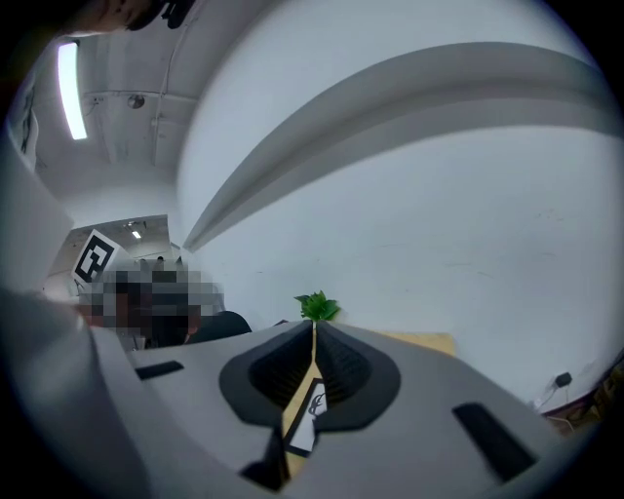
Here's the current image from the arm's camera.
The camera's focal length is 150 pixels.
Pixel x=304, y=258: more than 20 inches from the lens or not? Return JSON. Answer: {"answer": true}
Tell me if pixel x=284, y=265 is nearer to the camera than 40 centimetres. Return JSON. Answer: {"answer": false}
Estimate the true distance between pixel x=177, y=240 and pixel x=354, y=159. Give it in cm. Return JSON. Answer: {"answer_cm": 303.9}
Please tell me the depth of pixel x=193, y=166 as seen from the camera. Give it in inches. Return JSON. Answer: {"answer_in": 41.4}
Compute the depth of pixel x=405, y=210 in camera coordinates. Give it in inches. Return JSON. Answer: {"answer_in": 15.1}
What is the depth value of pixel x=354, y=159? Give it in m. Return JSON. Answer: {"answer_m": 0.441}
